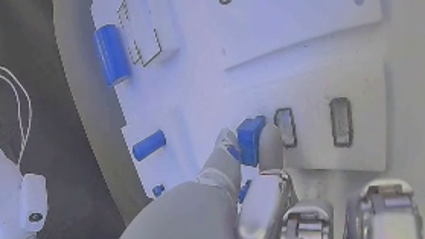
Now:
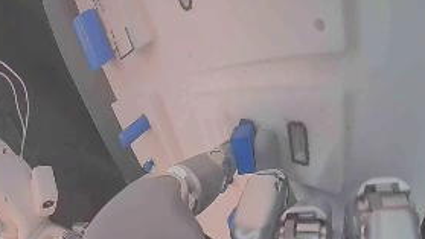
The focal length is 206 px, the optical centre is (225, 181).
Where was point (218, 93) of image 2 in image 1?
[251, 88]
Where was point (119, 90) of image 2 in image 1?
[131, 111]
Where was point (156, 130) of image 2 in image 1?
[171, 145]
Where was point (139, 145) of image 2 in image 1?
[149, 167]
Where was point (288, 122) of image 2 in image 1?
[331, 100]
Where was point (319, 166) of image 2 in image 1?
[362, 146]
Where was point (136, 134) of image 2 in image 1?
[149, 150]
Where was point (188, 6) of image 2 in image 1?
[226, 0]
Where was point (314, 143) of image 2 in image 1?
[357, 119]
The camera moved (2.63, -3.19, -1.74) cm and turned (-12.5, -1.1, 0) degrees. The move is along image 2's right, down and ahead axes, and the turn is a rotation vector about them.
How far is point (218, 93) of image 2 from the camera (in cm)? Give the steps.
Match in image 1: (251, 88)
Lens distortion: too large to triangulate
Estimated depth ~ 14.4 cm
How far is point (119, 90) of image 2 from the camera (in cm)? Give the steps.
Match in image 1: (131, 111)
Lens distortion: too large to triangulate
Estimated depth ~ 27.7 cm
